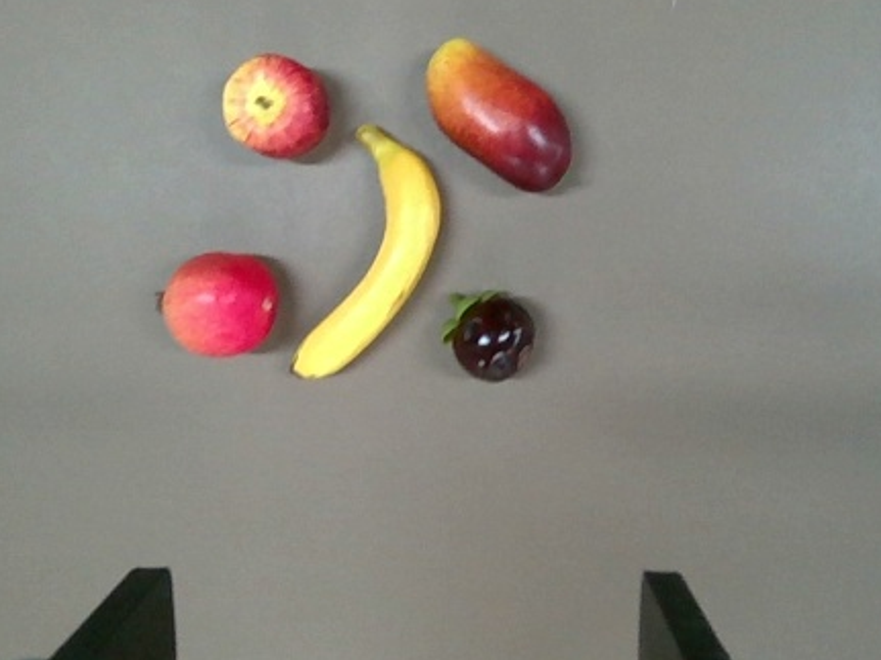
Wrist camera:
Question: gripper has to go right for the apple located at (274,99)? Return a boolean.
Answer: false

Question: Along the gripper's pointing direction, how far is the fingertip plane from the banana located at (411,193)? Tell me briefly.
Answer: 403 mm in the pointing direction.

Question: would 200 mm of forward travel leave the gripper short of the apple located at (274,99)
Return a boolean.
Answer: true

